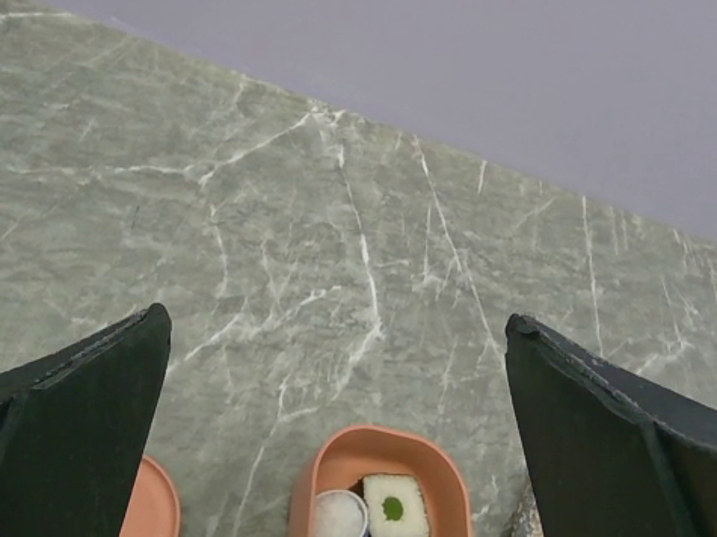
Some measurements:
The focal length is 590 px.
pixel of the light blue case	not in this picture
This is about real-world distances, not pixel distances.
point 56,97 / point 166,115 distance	8cm
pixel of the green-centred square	394,509
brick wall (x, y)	not in frame
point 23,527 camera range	9cm
